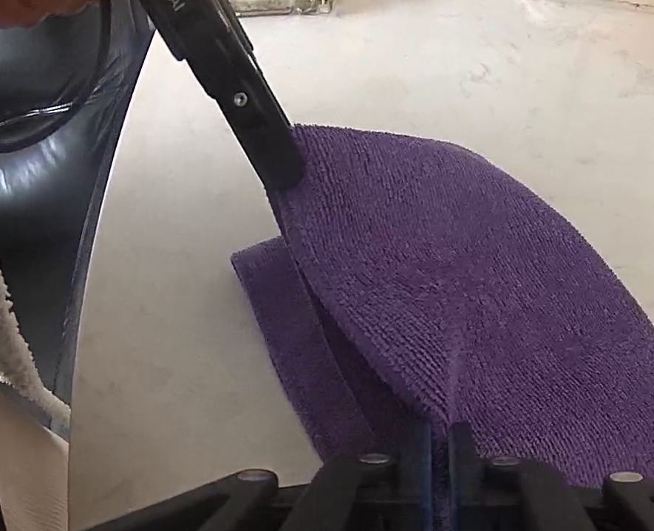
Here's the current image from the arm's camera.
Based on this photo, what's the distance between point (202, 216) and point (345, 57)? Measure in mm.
About 185 mm, straight-line.
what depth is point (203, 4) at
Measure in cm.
Roughly 15.1 cm.
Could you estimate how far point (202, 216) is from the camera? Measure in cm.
Approximately 30.2 cm.
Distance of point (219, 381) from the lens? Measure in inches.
Roughly 9.3 in from the viewpoint.
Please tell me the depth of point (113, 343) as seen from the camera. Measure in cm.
25.3 cm from the camera.
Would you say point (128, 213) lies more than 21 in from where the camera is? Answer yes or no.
No.
